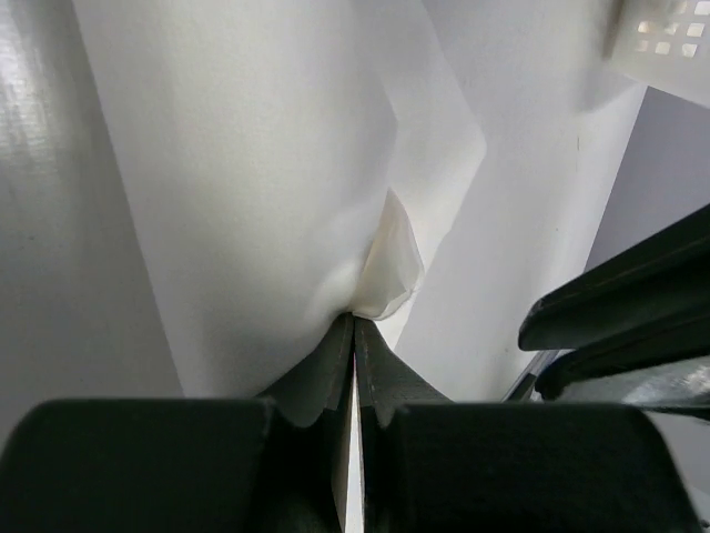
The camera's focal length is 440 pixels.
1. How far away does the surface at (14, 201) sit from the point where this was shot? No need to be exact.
Roughly 0.07 metres.
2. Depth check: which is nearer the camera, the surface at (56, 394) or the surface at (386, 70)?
The surface at (56, 394), I think.
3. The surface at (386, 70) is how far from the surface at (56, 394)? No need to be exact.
Close to 0.11 metres.
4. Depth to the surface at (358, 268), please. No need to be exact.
Roughly 0.14 metres from the viewpoint.
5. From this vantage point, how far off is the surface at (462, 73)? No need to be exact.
Roughly 0.15 metres.
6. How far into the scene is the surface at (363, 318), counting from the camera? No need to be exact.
Its depth is about 0.14 metres.
